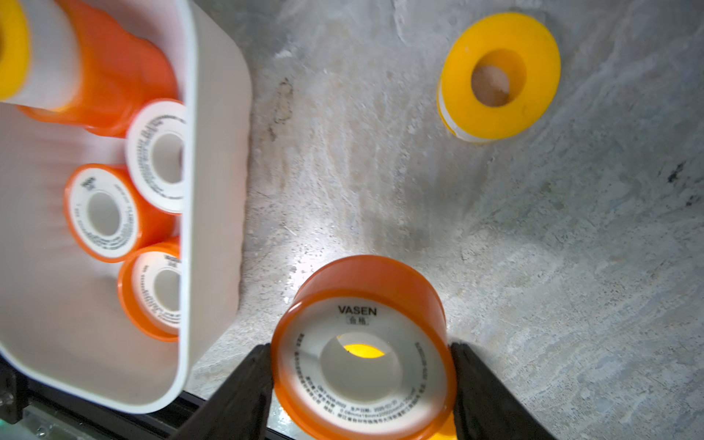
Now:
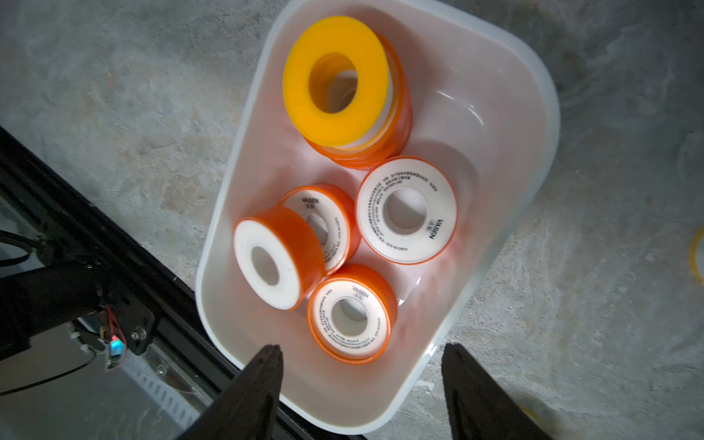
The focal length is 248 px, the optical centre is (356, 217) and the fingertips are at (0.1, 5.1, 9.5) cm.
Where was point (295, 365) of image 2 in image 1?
[119, 363]
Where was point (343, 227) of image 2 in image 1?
[129, 197]
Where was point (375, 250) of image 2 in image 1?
[160, 209]
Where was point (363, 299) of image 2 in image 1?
[177, 266]
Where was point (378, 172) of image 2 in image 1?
[133, 127]
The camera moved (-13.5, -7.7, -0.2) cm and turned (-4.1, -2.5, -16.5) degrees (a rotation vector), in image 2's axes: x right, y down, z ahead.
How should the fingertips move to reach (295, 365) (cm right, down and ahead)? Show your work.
Same point in image 1: (119, 363)
Lens distortion: small
With the camera's turn undone = (119, 363) rotated by (4.1, 2.5, 16.5) degrees = (118, 269)
Disparity in x = 118 - 295 = -177 px
Pixels from centre = 118 - 356 = -238 px
Depth = (focal length * move right - pixels from centre * move ahead) / disparity = (248 * (-13.5) - (-238) * (-0.2)) / (-177) = (-3348 - 47.6) / (-177) = -3395.6 / (-177) = 19.2 cm
Right of the camera: about -4.7 cm
Down from the camera: about 10.7 cm
Offset = (right, down, depth) - fingertips = (-4.7, 10.7, 19.2) - (0.1, 5.1, 9.5) = (-4.8, 5.6, 9.7) cm
Between the fingers? no
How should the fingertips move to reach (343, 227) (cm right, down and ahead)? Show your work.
Same point in image 1: (129, 197)
Lens distortion: small
With the camera's turn undone = (129, 197) rotated by (4.1, 2.5, 16.5) degrees = (161, 119)
Disparity in x = 161 - 343 = -182 px
Pixels from centre = 161 - 356 = -195 px
Depth = (focal length * move right - pixels from centre * move ahead) / disparity = (248 * (-13.5) - (-195) * (-0.2)) / (-182) = (-3348 - 39) / (-182) = -3387 / (-182) = 18.6 cm
Right of the camera = (x - centre x) * depth / focal length = (343 - 356) * 18.6 / 248 = -1.0 cm
Down from the camera = (y - centre y) * depth / focal length = (227 - 217) * 18.6 / 248 = 0.8 cm
Offset = (right, down, depth) - fingertips = (-1.0, 0.8, 18.6) - (0.1, 5.1, 9.5) = (-1.1, -4.3, 9.1) cm
Between the fingers? no
